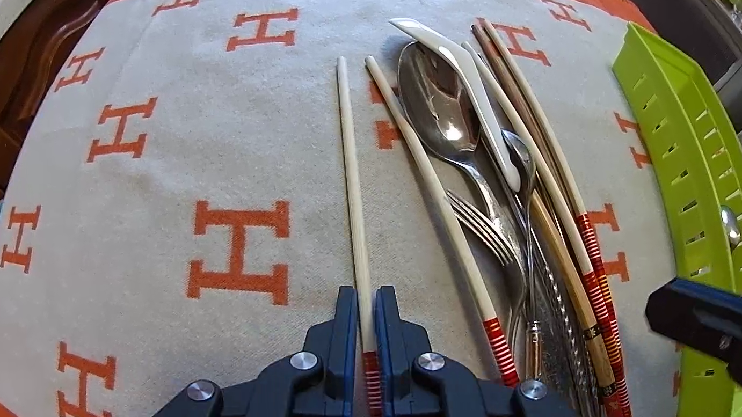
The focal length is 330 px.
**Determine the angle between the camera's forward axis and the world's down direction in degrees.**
23 degrees

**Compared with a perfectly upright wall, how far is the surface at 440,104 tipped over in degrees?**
70 degrees

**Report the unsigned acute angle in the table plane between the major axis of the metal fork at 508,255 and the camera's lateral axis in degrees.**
64 degrees

